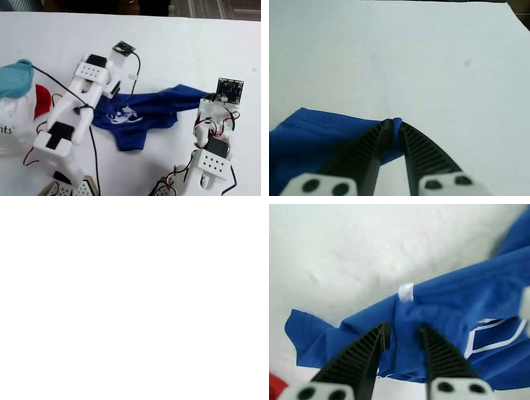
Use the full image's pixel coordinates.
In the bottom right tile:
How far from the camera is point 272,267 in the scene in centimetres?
16.8

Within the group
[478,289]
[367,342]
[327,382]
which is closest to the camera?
[327,382]

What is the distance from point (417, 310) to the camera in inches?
5.49

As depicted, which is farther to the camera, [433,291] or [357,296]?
[357,296]

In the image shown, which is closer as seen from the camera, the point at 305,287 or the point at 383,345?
the point at 383,345

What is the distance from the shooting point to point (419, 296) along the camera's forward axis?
14.1 cm

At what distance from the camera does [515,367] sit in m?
0.170

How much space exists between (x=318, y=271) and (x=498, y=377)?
0.639ft

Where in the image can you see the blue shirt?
[464, 298]

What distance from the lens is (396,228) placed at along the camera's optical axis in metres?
0.155

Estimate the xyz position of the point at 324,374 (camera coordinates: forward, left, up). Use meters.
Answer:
(0.083, 0.034, -0.032)

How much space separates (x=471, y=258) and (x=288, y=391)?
0.508 ft

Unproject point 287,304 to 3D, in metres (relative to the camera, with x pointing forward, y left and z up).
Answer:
(0.178, 0.108, -0.003)

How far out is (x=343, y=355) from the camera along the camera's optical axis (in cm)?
9.5

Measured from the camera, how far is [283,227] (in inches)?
6.20

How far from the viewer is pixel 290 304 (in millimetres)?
178

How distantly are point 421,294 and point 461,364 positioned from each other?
65 millimetres

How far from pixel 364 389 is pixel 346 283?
10.8 centimetres
